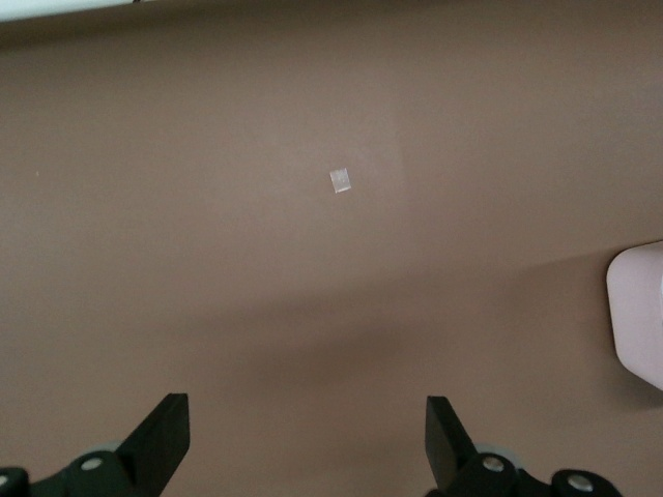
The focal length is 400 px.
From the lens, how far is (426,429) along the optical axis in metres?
0.152

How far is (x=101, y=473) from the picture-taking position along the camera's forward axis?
98mm

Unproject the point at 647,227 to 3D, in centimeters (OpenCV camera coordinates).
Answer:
(41.7, -3.4, 53.0)

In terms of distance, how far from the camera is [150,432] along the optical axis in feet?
0.396

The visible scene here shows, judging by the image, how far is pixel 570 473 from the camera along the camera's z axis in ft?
0.326

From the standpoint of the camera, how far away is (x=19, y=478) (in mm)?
98

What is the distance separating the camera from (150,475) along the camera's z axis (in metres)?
0.117

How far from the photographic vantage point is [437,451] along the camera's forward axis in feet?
0.424

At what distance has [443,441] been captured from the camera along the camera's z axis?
12.3cm

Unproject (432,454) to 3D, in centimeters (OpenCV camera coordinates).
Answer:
(3.4, 7.1, 14.0)

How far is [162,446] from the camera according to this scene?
0.126 meters
